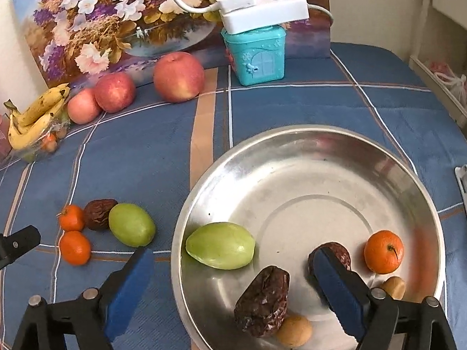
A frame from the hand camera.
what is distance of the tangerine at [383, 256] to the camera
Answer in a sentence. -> The depth of the tangerine at [383, 256] is 12.9 cm.
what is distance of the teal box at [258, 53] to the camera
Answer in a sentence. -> The depth of the teal box at [258, 53] is 24.5 cm.
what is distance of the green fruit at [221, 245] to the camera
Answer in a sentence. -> The depth of the green fruit at [221, 245] is 14.9 cm.
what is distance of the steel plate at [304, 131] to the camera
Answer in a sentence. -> The depth of the steel plate at [304, 131] is 19.2 cm.
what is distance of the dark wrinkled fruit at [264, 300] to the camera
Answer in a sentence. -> The depth of the dark wrinkled fruit at [264, 300] is 13.1 cm.
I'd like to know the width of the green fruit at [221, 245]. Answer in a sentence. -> The breadth of the green fruit at [221, 245] is about 3.6 cm.
